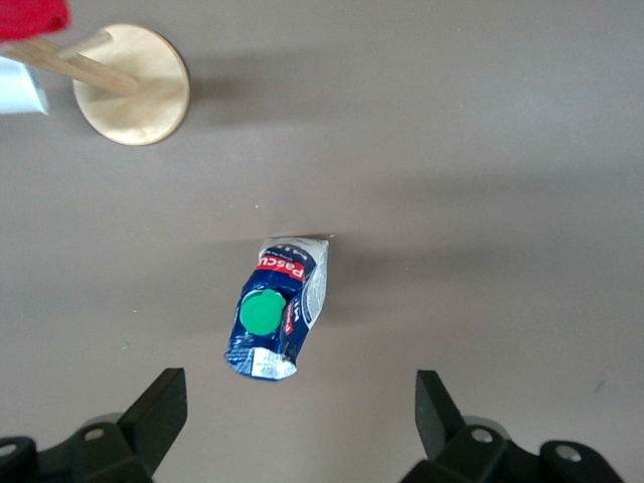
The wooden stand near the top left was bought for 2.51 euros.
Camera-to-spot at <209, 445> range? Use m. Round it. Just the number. 0.54
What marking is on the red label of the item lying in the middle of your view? White lettering
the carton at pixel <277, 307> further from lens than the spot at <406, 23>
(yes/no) No
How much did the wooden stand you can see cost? The wooden stand cost 2.51 euros.
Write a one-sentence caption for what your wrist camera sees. A blue carton lies on a plain grey surface between two black gripper fingers, with a wooden stand in the corner.
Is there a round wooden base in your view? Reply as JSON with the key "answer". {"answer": "yes"}
